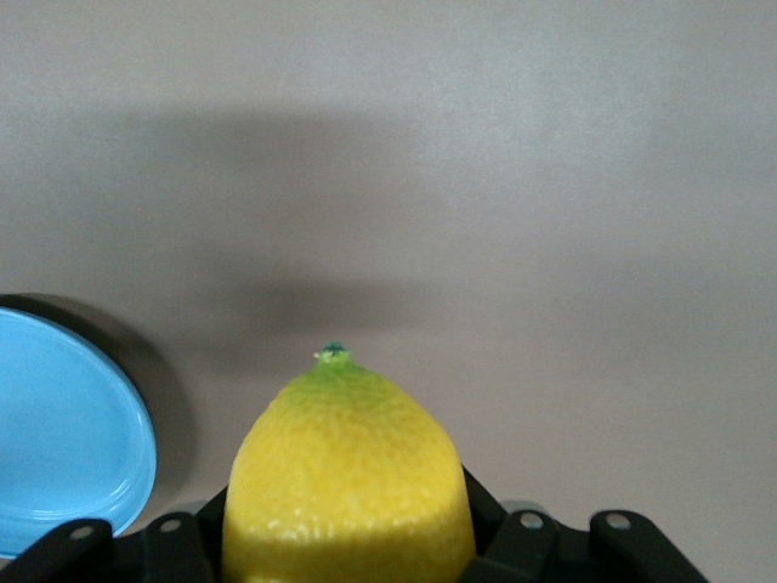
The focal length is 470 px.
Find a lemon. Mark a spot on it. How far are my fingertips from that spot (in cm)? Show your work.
Where the fingertips would meet: at (360, 464), depth ≈ 16.4 cm
Lemon: at (346, 492), depth ≈ 9.2 cm
Forward = object depth − fingertip depth = 9.2 − 16.4 = -7.2 cm
Right of the fingertips ≈ 0.2 cm
Down from the fingertips ≈ -2.1 cm
Distance = √(forward² + right² + down²) = √((-7.2)² + 0.2² + (-2.1)²) = 7.5 cm
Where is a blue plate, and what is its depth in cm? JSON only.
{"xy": [77, 431], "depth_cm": 32.7}
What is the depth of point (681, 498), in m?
0.368
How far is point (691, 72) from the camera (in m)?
0.266
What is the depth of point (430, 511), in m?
0.096
